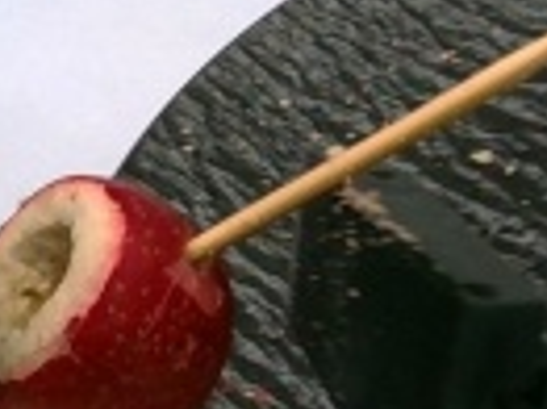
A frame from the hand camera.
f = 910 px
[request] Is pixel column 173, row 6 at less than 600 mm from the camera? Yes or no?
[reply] yes
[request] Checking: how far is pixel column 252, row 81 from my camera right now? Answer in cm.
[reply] roughly 22.5 cm
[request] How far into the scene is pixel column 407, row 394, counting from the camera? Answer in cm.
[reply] roughly 8.9 cm
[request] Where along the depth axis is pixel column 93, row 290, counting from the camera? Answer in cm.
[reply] roughly 9.0 cm
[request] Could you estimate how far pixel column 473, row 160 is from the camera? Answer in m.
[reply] roughly 0.199 m
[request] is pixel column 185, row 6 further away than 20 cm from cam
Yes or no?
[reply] yes
